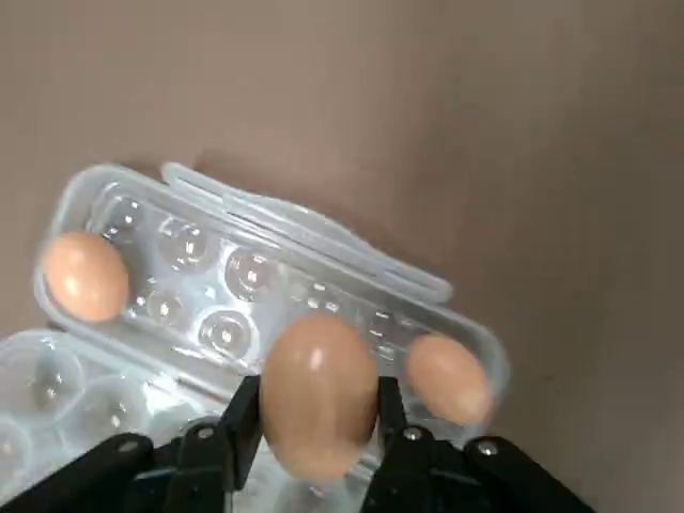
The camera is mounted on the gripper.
Query: distance from camera to the carton at (203, 366)? Round it. Write 'can't see it' for anything that's not in the picture.
Result: 29 cm
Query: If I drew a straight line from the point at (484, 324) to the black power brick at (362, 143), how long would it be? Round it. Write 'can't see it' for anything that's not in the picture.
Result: can't see it
Query: Estimate the camera's range to the point at (196, 223). Round it.
Result: 28 cm
Query: Tell me the distance between the point at (345, 456) and the point at (308, 124). Round it.
Result: 22 cm
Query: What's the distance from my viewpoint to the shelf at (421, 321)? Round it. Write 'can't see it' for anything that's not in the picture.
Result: can't see it
